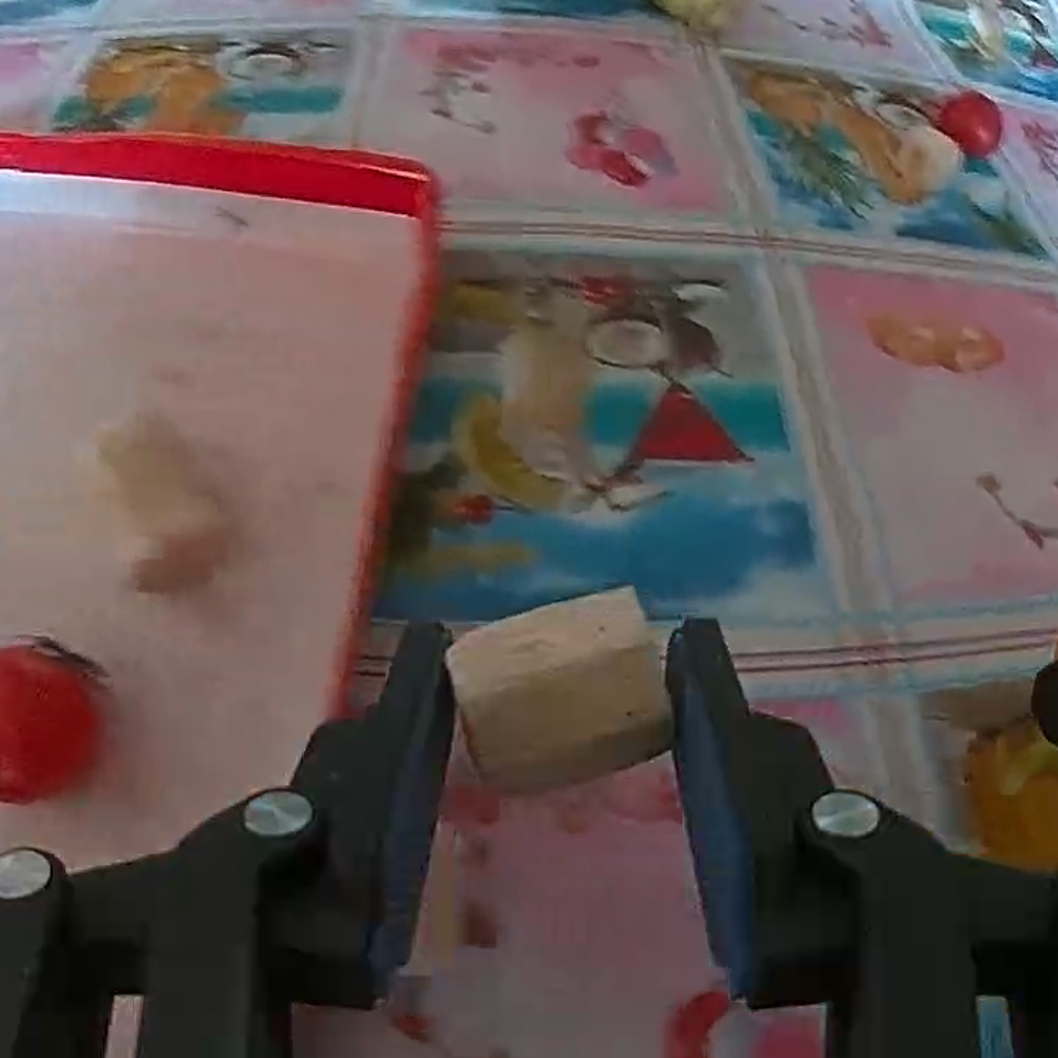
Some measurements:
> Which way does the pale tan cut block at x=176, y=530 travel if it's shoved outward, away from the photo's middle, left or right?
Left
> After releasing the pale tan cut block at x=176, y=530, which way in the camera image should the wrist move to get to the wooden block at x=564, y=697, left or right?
Right
